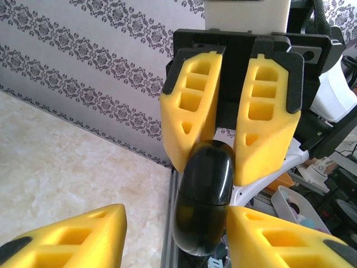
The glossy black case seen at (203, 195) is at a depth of 8cm.
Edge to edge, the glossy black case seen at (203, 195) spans 2cm.
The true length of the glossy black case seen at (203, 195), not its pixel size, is 5cm.
